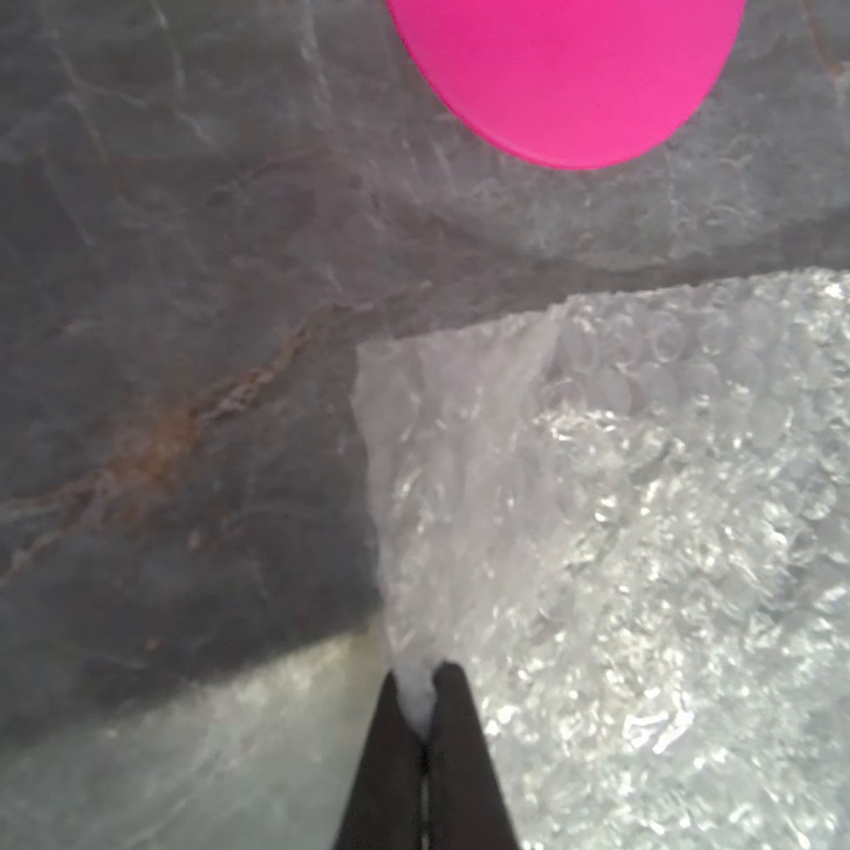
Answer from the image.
Straight-line distance, gripper fingertips to the bubble wrap near (796, 534)? Roughly is fine. Tell me briefly.
Around 4 in to the bubble wrap near (796, 534).
